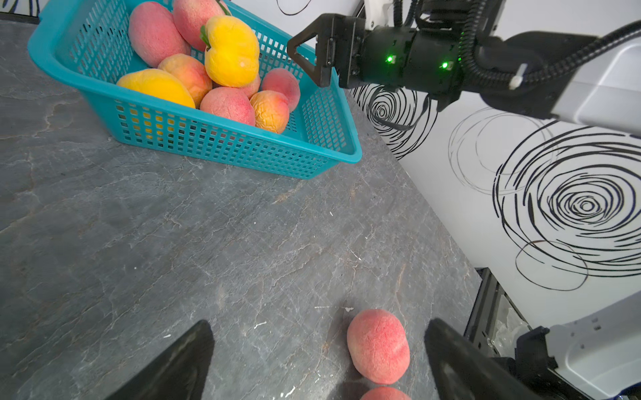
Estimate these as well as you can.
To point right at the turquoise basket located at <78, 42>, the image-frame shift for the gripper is up.
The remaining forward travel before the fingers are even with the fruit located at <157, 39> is 11.9 inches.
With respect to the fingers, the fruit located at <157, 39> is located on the left.
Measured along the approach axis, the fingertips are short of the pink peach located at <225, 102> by 10.2 inches.
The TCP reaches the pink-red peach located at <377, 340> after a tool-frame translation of 2.7 inches right, 6.6 inches down and 4.1 inches forward.
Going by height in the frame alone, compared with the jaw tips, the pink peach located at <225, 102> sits higher.
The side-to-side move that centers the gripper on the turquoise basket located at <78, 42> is 9.0 inches left.
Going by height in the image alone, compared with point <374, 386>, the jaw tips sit higher.
